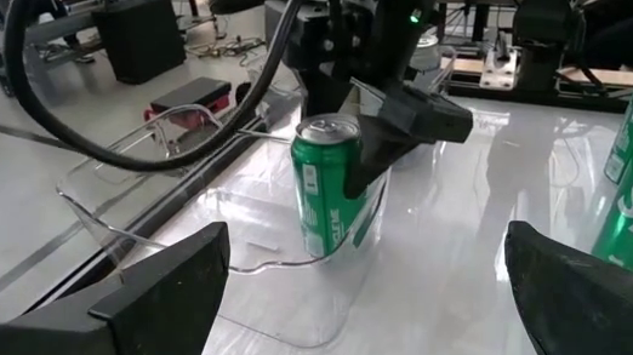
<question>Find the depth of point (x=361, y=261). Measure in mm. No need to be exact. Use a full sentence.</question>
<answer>Looking through the camera, point (x=361, y=261) is about 366mm away.</answer>
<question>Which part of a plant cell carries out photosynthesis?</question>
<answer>The chloroplast</answer>
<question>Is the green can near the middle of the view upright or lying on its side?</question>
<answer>Upright, tilted slightly</answer>
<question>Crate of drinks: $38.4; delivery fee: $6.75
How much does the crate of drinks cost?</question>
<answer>$38.4</answer>
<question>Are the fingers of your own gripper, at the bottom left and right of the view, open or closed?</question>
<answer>Open</answer>
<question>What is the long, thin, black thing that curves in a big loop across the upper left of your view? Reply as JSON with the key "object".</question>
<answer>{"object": "cable"}</answer>
